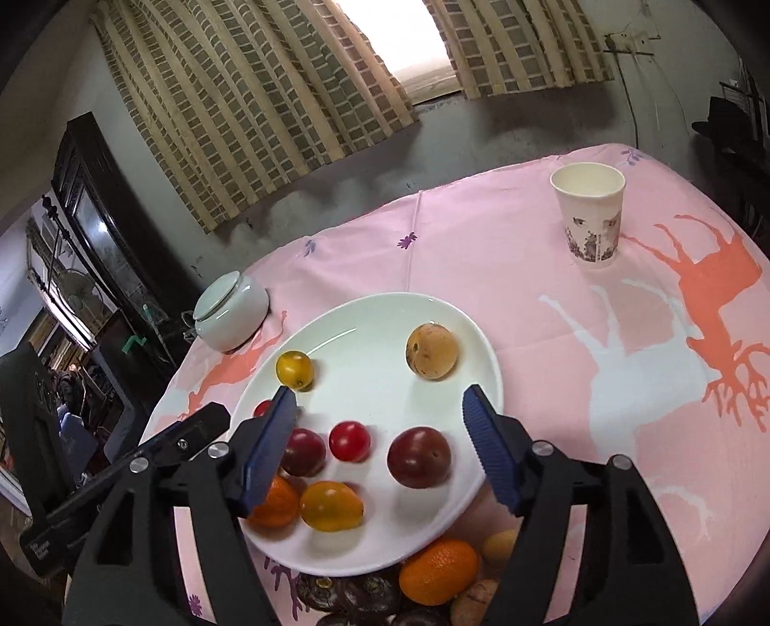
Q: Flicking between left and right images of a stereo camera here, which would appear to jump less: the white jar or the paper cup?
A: the white jar
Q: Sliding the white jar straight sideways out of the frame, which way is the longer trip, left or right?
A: right
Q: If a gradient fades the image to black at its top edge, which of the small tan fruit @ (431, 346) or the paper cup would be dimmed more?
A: the paper cup
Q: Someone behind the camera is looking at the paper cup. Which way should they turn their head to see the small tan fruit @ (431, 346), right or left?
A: left
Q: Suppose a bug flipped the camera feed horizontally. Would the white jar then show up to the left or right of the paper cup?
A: right
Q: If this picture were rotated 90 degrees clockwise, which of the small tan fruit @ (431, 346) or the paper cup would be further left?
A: the small tan fruit
